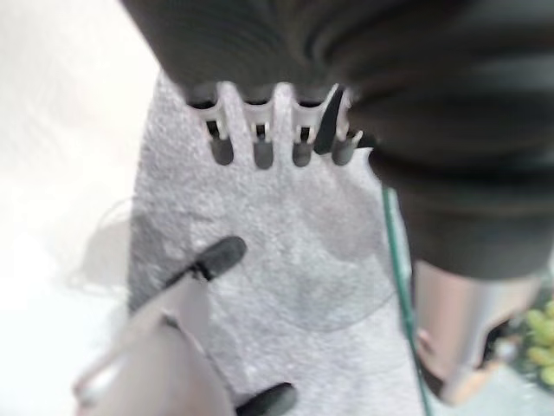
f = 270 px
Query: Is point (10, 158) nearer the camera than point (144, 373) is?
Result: no
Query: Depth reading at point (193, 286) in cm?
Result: approx. 41.7 centimeters
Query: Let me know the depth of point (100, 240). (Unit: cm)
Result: approx. 54.3 centimeters
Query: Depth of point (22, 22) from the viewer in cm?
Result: approx. 52.0 centimeters
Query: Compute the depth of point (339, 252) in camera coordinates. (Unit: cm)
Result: approx. 70.9 centimeters
